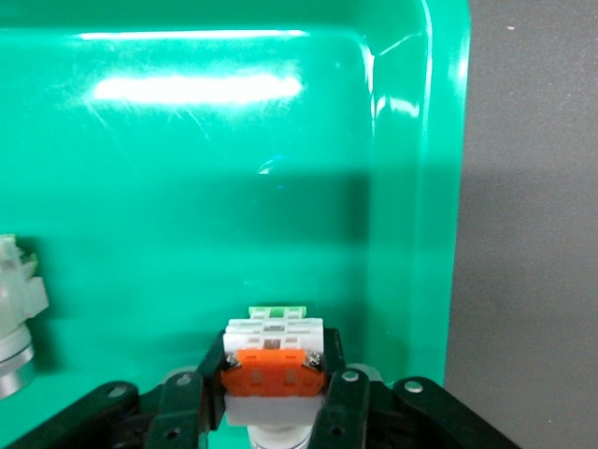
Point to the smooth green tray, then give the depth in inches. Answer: <410, 234>, 5.0 inches
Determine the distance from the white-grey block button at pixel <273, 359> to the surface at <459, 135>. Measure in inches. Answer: 3.9 inches
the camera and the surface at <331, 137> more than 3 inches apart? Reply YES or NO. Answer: YES
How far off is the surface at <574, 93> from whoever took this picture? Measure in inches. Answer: 5.6 inches
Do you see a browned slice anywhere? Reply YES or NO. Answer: NO
